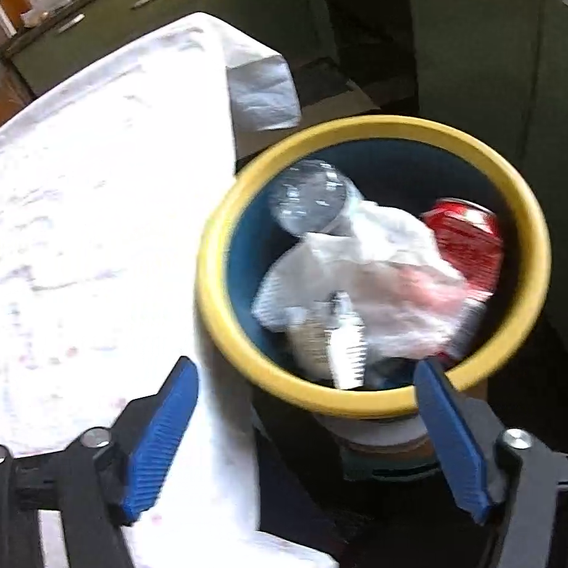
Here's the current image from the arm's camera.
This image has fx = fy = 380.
What's the z-distance of the bottle from the camera?
Options: 11.0 inches | 52.9 inches | 24.1 inches | 5.0 inches
-> 11.0 inches
The bottle width?
Options: 8.0 inches | 2.4 inches | 4.4 inches
-> 2.4 inches
